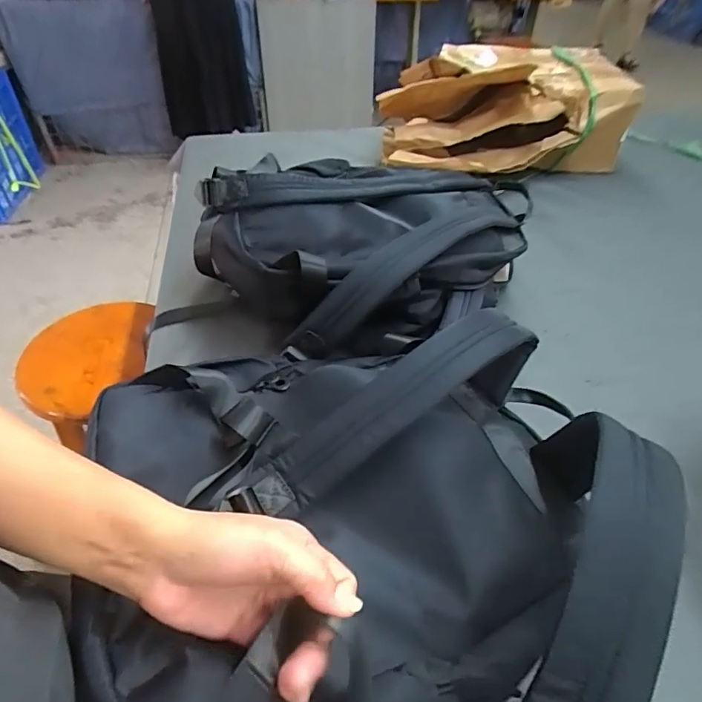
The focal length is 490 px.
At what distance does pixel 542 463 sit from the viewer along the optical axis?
40.2 centimetres

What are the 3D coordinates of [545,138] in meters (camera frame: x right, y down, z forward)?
(0.344, -0.376, 0.873)

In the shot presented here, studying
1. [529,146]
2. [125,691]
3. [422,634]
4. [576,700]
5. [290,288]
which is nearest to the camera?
[576,700]

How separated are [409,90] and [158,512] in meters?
0.828

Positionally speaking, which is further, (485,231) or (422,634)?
(485,231)

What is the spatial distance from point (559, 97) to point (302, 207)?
524mm

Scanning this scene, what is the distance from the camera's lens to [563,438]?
382 mm

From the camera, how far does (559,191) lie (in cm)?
89.5

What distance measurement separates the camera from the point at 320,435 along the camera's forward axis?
37.8cm

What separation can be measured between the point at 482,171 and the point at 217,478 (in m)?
0.679

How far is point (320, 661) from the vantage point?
0.239 metres

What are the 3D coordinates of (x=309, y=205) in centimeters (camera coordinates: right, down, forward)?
(-5.1, -18.0, 61.0)

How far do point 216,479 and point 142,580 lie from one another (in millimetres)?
118

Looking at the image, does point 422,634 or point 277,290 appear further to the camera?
point 277,290

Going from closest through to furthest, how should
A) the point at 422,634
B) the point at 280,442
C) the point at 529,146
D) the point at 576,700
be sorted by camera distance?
the point at 576,700 < the point at 422,634 < the point at 280,442 < the point at 529,146

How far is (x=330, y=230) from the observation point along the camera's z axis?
58.9cm

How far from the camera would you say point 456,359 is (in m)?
0.404

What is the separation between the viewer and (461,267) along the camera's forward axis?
0.555 m

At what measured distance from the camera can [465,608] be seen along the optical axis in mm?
327

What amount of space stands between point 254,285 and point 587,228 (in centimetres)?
56.9

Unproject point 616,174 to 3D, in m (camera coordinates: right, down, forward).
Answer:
(0.494, -0.328, 0.921)

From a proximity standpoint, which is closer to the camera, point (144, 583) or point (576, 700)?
point (576, 700)

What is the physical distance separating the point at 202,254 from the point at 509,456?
458mm
